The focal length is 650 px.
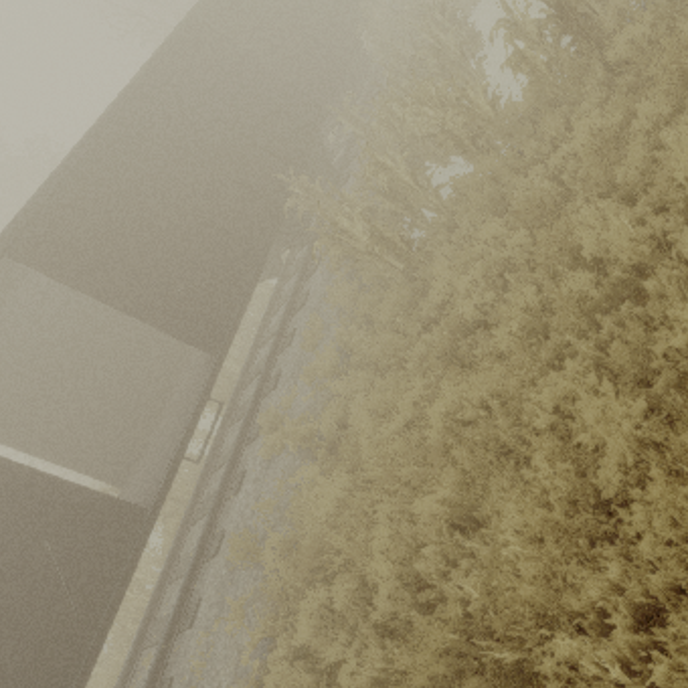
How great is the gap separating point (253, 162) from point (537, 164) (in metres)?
7.37

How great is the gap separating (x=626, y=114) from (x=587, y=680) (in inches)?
217

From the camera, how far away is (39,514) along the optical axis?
9210 millimetres

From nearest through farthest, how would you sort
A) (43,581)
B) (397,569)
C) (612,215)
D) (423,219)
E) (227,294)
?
(612,215) → (397,569) → (43,581) → (423,219) → (227,294)

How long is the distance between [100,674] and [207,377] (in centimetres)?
659

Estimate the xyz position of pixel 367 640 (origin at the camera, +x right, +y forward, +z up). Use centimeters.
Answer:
(26, 627, -279)

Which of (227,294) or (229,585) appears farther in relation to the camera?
(227,294)

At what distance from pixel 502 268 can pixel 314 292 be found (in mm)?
6138

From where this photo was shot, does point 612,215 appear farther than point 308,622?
No

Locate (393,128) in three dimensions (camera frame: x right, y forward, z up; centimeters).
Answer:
(102, 1246, 420)

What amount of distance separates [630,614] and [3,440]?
11.6 meters

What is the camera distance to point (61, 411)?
527 inches

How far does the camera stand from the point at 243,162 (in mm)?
13962

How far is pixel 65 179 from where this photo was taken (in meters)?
11.6

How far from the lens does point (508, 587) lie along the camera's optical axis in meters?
4.86

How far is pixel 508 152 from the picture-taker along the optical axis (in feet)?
29.0

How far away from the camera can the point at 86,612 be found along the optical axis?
8.96 metres

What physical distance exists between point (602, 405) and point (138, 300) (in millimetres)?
8524

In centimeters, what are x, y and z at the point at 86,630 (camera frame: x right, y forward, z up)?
(-309, 887, -354)

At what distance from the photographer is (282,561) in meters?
8.63

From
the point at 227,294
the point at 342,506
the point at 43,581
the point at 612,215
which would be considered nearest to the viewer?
the point at 612,215

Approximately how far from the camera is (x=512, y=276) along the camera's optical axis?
7369 mm

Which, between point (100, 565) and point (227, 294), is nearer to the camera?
point (100, 565)
